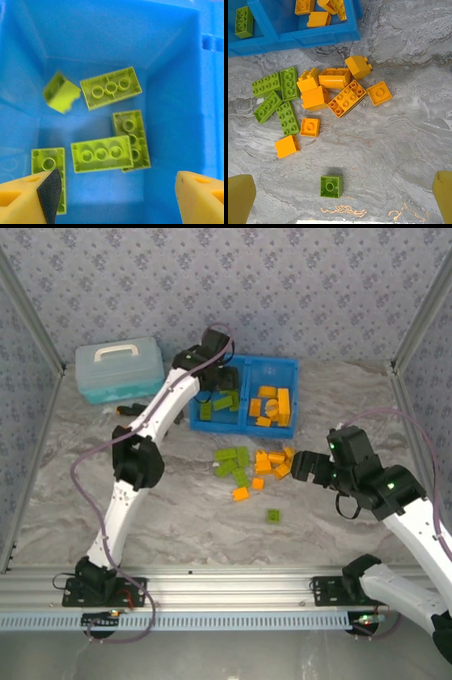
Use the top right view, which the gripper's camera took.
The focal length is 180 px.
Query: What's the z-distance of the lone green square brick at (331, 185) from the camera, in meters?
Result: 0.292 m
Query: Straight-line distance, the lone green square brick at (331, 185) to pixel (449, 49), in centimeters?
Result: 28.8 cm
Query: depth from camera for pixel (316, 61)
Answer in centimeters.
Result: 35.7 cm
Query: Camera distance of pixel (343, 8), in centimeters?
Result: 32.0 cm
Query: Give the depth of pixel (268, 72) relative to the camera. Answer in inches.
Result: 15.3 in
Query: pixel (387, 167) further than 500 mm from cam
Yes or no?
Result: No
